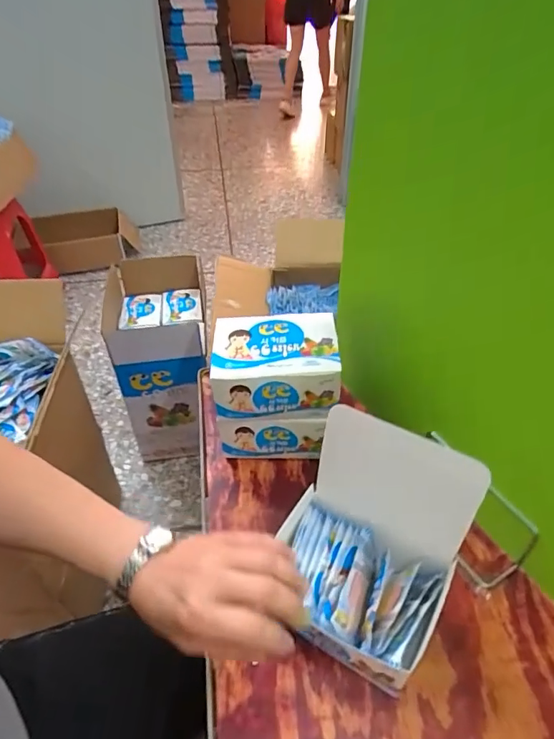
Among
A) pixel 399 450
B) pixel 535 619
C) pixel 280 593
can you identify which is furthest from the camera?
pixel 535 619

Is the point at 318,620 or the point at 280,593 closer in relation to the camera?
the point at 280,593

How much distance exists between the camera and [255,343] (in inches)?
21.05

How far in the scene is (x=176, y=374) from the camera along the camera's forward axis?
1.130 metres

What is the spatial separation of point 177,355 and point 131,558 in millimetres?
770

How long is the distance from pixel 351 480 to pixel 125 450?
106.3 centimetres

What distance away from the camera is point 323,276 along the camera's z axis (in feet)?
3.599

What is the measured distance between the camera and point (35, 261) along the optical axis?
192.4cm

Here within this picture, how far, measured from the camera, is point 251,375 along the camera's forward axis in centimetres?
50.6

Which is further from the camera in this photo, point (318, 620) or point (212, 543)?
point (318, 620)

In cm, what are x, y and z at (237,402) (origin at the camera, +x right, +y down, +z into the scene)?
(-4.4, 3.7, 52.6)

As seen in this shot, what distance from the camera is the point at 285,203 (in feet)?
7.434

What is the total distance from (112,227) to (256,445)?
5.872ft

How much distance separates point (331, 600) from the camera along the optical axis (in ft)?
1.389

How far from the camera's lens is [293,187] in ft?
7.331

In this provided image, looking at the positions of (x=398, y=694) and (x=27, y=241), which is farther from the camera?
(x=27, y=241)

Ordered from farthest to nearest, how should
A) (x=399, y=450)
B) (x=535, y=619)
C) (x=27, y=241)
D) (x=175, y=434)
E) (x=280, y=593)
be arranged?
1. (x=27, y=241)
2. (x=175, y=434)
3. (x=535, y=619)
4. (x=399, y=450)
5. (x=280, y=593)

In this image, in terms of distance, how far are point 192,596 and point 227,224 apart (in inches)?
84.72

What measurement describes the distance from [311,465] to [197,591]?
28.7cm

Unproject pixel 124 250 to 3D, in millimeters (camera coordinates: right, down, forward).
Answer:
(-667, -522, 2086)

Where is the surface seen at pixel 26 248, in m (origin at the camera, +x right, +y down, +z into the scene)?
(-0.990, -0.477, 1.884)

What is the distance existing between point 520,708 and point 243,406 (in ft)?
1.222

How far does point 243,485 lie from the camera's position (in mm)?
577
